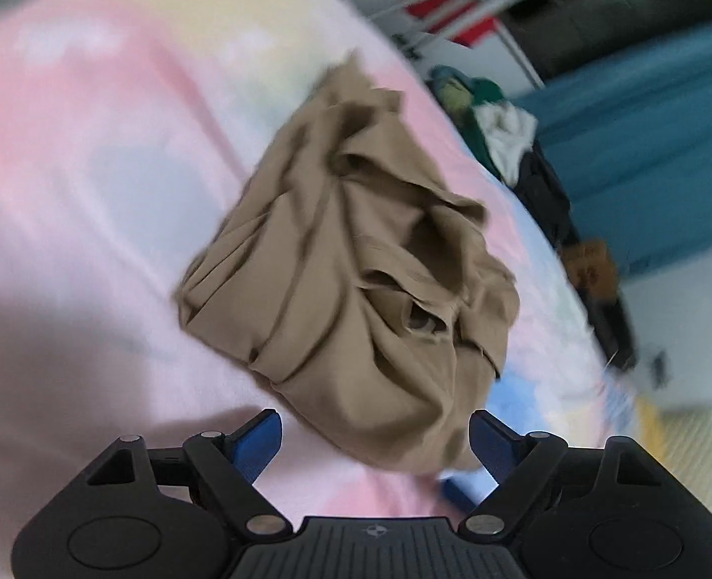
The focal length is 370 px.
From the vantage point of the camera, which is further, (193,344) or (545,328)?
(545,328)

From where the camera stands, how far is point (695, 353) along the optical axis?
127.0 cm

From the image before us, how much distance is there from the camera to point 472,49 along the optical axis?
1.357 metres

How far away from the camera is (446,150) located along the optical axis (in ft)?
1.579

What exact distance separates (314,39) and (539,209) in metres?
1.137

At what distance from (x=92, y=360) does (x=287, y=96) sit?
9.01 inches

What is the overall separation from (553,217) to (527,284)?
2.888 ft

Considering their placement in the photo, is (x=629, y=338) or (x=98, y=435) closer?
(x=98, y=435)

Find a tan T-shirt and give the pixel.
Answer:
(352, 277)

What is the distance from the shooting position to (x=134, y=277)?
0.458 ft

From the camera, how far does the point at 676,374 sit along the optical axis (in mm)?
1309

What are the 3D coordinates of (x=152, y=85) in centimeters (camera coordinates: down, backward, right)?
(-12.2, -17.4, -12.1)

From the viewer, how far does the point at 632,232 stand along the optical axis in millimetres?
1584

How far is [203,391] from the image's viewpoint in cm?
14.6

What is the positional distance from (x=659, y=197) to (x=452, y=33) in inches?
54.02

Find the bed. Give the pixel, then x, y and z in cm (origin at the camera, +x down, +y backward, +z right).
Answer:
(73, 177), at (-5.3, -12.9, -12.8)

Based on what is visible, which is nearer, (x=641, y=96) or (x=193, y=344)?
(x=193, y=344)

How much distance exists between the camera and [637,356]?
1528 mm

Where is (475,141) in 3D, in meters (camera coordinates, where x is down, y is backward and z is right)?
(-0.503, -1.149, 0.391)
